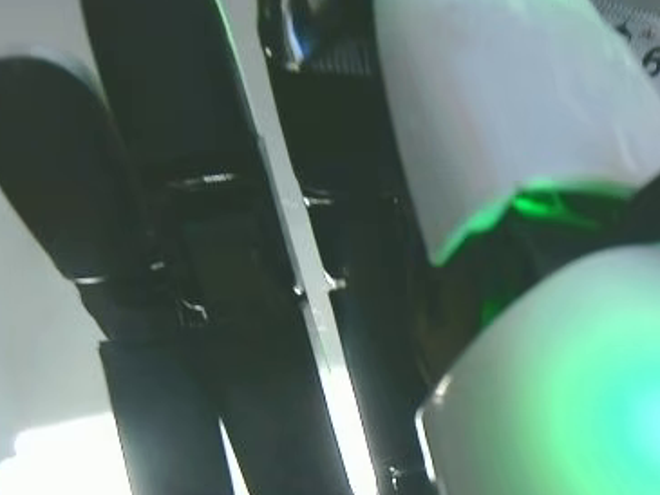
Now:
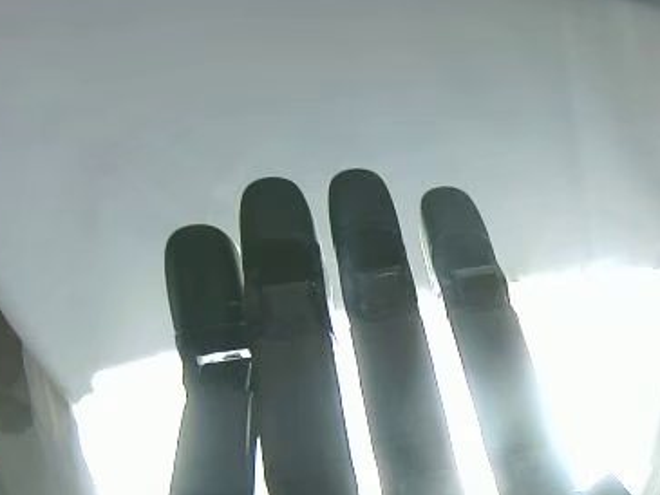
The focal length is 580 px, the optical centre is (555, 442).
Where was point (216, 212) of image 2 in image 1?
hidden
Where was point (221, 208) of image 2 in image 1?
hidden
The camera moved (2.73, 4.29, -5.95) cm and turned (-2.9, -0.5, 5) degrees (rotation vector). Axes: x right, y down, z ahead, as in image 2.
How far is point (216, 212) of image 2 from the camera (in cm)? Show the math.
Same point in image 1: hidden, so can't triangulate
Estimated depth ≈ 34.8 cm
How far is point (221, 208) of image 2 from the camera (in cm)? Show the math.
Same point in image 1: hidden, so can't triangulate
Estimated depth ≈ 34.9 cm
